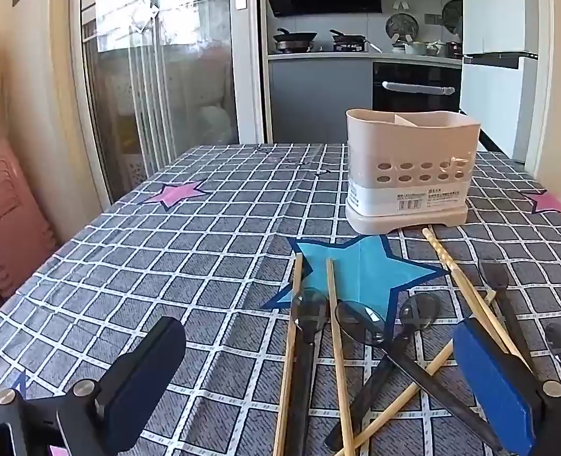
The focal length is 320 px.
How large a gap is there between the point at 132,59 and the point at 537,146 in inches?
41.91

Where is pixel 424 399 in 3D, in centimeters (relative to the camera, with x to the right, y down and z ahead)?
(9.2, 11.4, 17.5)

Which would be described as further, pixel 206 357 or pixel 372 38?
pixel 372 38

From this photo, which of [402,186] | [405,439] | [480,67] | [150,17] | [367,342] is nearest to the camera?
[405,439]

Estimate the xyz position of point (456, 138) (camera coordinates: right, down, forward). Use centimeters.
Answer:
(18.8, -9.8, 30.2)

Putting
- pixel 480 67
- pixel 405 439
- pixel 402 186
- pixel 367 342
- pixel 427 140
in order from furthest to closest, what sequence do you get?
pixel 480 67 → pixel 402 186 → pixel 427 140 → pixel 367 342 → pixel 405 439

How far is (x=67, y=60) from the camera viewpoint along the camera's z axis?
0.828 meters

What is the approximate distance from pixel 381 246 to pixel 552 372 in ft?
0.721

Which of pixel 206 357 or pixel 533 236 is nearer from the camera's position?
pixel 206 357

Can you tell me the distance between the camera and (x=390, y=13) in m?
1.959

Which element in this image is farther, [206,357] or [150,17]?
[150,17]

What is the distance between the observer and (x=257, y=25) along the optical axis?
0.631 metres

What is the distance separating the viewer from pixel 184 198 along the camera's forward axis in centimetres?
50.0

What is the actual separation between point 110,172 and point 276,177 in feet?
2.731

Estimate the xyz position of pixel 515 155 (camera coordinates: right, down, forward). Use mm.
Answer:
(575, -183, 624)

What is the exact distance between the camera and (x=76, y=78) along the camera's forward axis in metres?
0.869

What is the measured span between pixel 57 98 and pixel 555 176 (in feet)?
4.791

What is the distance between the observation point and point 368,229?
359mm

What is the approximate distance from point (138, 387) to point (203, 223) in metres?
0.354

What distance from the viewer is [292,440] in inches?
6.48

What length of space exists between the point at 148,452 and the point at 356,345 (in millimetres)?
169

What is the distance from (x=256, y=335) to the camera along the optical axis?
0.246 meters

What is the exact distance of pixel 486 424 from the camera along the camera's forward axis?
0.144 meters
